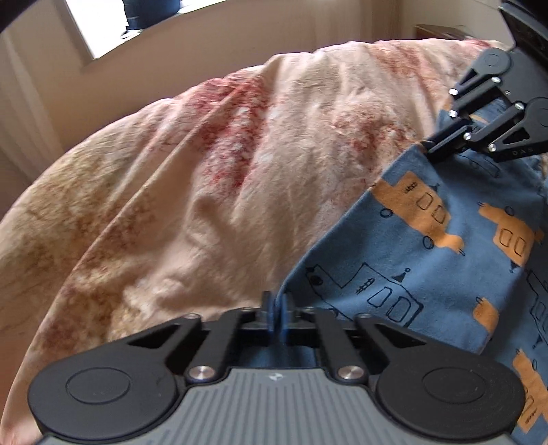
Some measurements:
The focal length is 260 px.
point (265, 102) vs point (169, 204) nearer:
Point (169, 204).
point (277, 229) depth estimate:
18.7 cm.
point (182, 52) depth:
104.8 cm.
depth of point (189, 259):
18.6 cm.
point (192, 417) depth estimate:
4.1 cm.
